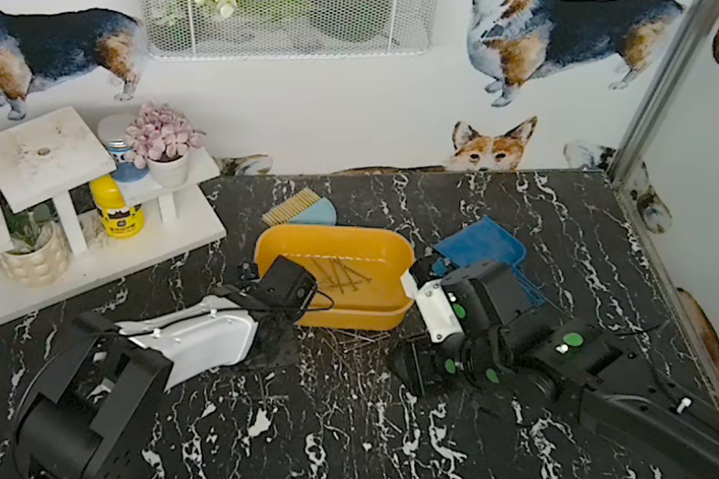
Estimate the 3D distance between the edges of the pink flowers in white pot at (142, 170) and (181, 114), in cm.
9.5
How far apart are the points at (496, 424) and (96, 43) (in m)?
0.816
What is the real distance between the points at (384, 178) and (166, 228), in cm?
40.5
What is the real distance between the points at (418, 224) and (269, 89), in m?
0.344
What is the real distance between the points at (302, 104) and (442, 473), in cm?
61.5
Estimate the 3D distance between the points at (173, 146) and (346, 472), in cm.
49.3
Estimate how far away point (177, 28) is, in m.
0.893
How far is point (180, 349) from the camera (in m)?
0.596
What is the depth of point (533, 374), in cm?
58.0
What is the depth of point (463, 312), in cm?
64.6
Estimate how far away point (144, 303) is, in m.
1.072
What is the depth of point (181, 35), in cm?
90.0
